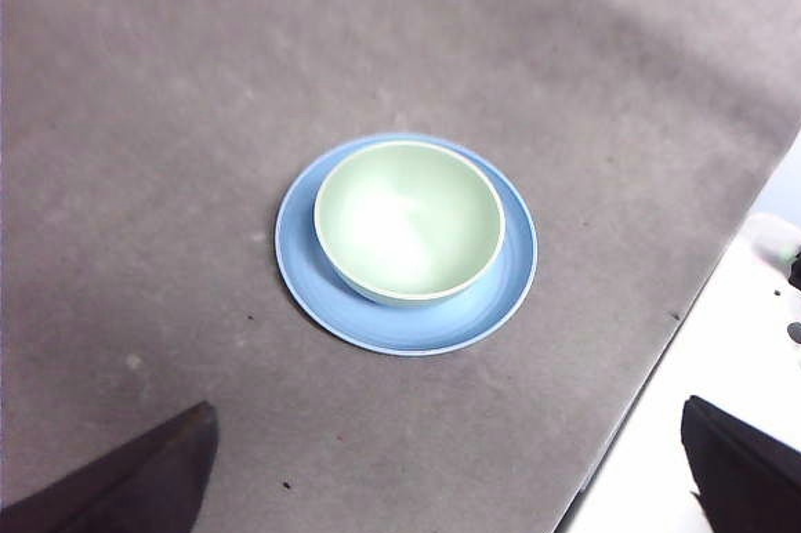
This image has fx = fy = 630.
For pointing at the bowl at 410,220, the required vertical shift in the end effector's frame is down.
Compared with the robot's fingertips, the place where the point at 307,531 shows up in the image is lower.
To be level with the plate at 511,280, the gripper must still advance 14 inches.
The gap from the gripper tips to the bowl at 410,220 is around 15 inches.
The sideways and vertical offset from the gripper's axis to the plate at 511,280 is 2 inches to the right and 4 inches down.
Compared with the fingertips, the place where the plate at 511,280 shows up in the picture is higher.
